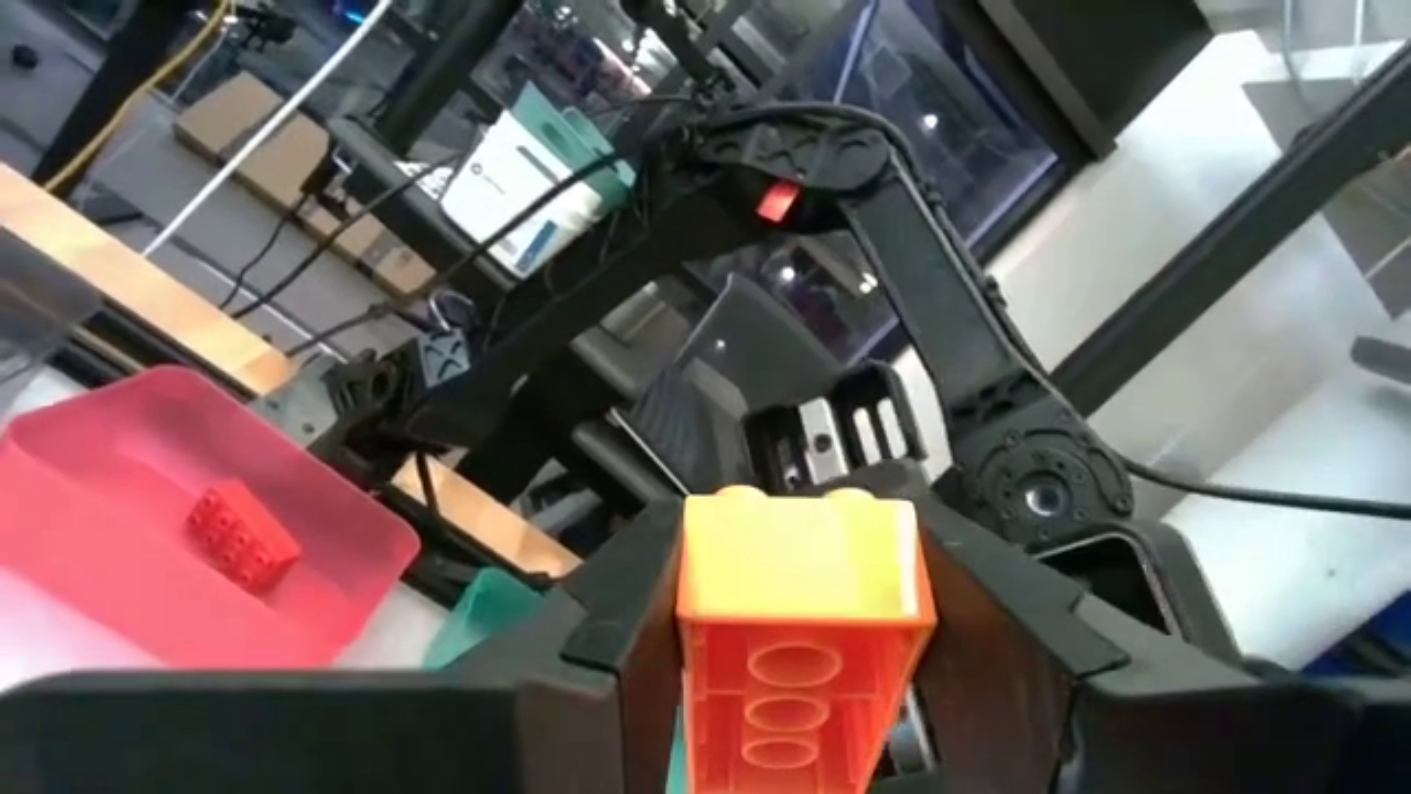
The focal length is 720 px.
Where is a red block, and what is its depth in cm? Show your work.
Position in the image: (243, 539)
Edges: (201, 497), (280, 577)
Span in the image = sqrt((280 - 201)^2 + (577 - 497)^2) = 112 px
True span ≈ 6.9 cm
Depth = focal length * true span / span in the image = 720 * 6.9 / 112 = 44.4 cm
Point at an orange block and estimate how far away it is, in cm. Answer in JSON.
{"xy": [805, 609], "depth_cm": 8.3}
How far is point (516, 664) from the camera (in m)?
0.060
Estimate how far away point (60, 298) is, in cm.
38.8
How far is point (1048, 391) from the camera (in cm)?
27.8
